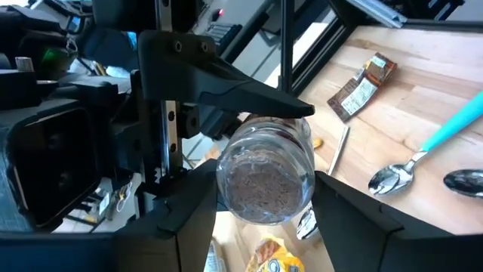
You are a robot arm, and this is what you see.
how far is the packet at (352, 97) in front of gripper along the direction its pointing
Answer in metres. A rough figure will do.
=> 0.35m.
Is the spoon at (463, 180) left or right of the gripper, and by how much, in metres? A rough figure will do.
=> Right 0.22m.
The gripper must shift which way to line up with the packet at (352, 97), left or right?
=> Right.
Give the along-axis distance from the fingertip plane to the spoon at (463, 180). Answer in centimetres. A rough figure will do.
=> 13cm.
